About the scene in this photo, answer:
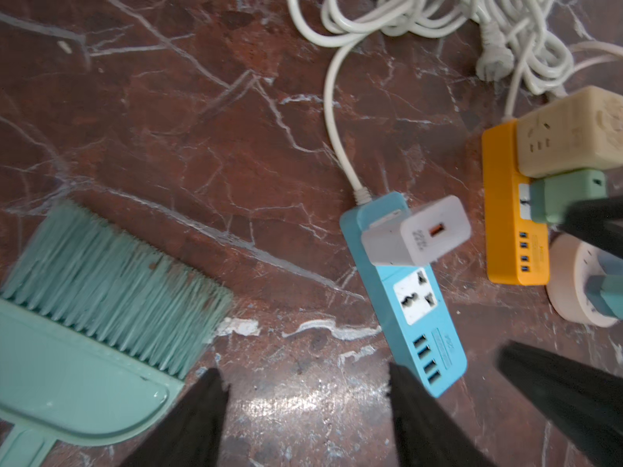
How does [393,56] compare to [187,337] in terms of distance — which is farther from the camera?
[393,56]

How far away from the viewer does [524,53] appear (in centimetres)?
28.6

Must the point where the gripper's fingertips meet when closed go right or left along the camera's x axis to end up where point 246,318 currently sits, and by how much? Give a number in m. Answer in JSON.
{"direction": "left", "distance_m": 0.048}

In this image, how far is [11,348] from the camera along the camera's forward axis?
5.73 inches

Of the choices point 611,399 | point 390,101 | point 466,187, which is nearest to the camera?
point 611,399

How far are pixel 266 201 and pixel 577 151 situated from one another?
258mm

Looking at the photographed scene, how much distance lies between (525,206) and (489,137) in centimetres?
7.8

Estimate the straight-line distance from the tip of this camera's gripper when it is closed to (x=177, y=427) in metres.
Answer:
0.04

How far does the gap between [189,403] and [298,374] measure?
149 millimetres

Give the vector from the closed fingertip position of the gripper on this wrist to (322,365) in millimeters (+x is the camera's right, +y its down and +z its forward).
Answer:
(11, 52, 121)

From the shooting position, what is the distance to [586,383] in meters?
0.08

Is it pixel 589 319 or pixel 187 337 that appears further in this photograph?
pixel 589 319

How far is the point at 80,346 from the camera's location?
156 millimetres

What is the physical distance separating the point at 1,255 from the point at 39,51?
0.407 ft

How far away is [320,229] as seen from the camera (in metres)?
0.22

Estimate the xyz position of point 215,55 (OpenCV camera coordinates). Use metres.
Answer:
(-0.076, -0.131, 0.204)

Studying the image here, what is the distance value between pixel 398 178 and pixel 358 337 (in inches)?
5.69

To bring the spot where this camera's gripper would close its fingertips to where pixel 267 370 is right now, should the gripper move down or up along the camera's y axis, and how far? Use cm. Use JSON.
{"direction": "down", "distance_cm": 4.9}

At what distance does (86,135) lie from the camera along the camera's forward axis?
17.1 centimetres

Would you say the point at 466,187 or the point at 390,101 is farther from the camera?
the point at 466,187

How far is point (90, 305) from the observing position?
159mm

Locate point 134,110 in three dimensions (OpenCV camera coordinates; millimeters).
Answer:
(-126, -82, 182)

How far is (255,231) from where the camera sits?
20.5 cm

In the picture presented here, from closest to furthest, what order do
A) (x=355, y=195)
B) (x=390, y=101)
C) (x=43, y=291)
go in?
(x=43, y=291)
(x=355, y=195)
(x=390, y=101)

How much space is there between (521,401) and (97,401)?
1.283 feet

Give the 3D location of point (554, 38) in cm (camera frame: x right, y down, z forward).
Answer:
(26.4, -19.9, 28.9)

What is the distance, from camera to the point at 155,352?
17.0 cm
